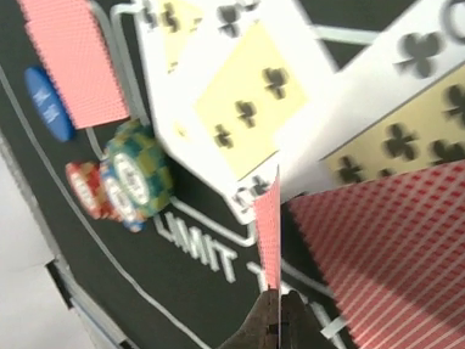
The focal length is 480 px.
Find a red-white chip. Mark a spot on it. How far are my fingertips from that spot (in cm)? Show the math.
Where the fingertips would meet: pixel (280, 303), depth ~ 14.9 cm
Red-white chip: pixel (83, 174), depth ~ 29.6 cm
Forward = object depth - fingertip depth = 29.6 - 14.9 = 14.7 cm
Right of the fingertips ~ -12.4 cm
Down from the fingertips ~ -6.0 cm
Total distance = sqrt(forward**2 + right**2 + down**2) = sqrt(14.7**2 + (-12.4)**2 + (-6.0)**2) = 20.1 cm
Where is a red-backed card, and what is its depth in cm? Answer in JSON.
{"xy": [448, 262], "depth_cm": 12.5}
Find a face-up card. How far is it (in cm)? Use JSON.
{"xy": [256, 63], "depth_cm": 14.2}
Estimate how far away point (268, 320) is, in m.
0.12
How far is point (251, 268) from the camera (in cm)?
21.4
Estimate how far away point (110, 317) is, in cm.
55.7
